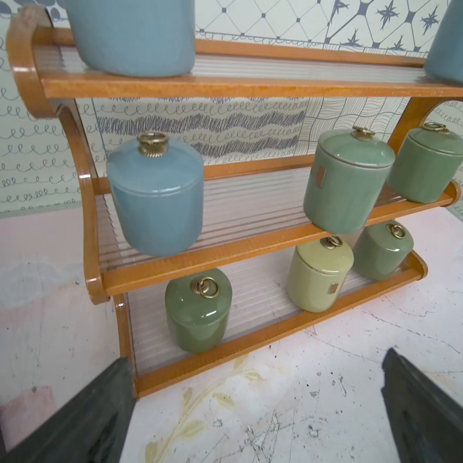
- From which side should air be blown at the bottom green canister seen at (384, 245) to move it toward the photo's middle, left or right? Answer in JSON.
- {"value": "right"}
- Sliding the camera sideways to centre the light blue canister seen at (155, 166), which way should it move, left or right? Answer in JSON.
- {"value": "left"}
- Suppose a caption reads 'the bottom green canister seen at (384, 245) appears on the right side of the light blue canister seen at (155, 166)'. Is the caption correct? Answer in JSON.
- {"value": "yes"}
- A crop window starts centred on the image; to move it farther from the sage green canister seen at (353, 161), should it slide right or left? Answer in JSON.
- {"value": "left"}
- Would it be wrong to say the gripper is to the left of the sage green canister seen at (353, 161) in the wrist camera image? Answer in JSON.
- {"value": "no"}
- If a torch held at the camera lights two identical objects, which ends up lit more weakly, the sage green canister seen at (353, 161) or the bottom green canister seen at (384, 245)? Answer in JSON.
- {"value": "the bottom green canister"}
